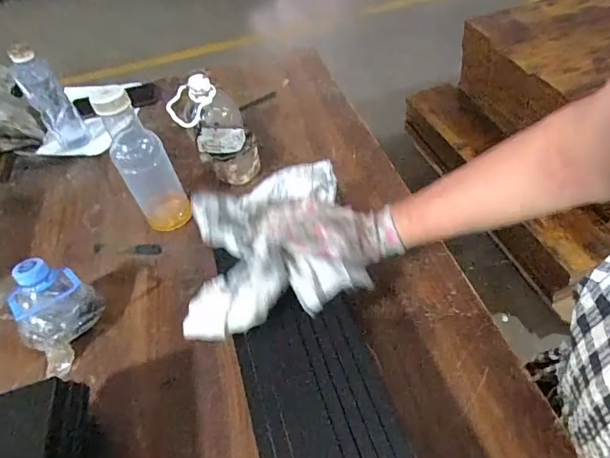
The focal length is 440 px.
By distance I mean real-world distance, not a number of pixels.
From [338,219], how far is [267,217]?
7.8 cm

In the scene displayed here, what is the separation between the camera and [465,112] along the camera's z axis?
1569 mm

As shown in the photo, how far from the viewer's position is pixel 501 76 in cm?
126.2

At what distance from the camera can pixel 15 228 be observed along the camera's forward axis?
2.285 ft

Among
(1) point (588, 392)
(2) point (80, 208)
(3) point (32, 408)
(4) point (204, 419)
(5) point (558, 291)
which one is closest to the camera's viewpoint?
(1) point (588, 392)

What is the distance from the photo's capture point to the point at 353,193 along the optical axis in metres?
0.68

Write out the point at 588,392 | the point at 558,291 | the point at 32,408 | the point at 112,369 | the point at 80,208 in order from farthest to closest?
1. the point at 558,291
2. the point at 80,208
3. the point at 112,369
4. the point at 32,408
5. the point at 588,392

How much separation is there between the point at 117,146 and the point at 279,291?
30.2 centimetres

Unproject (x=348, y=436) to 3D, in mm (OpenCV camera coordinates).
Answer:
(36, 167, 359)

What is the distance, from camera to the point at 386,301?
533mm

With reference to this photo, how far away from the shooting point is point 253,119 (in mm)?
780

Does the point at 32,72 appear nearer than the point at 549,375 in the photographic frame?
No

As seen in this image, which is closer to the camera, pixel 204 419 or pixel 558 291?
pixel 204 419

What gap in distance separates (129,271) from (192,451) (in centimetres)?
25.3

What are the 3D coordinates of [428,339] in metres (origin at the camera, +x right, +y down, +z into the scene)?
(0.140, 0.125, 0.490)

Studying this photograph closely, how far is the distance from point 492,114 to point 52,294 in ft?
4.90

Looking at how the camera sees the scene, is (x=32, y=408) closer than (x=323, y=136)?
Yes

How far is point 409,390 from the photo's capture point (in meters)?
0.46

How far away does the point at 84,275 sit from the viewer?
62.2 centimetres

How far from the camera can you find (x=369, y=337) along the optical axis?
1.650 ft

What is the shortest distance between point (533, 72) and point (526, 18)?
0.599ft

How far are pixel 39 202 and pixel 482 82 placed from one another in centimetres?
132.8

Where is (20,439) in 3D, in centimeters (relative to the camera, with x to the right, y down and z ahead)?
(-22.1, 16.4, 37.7)
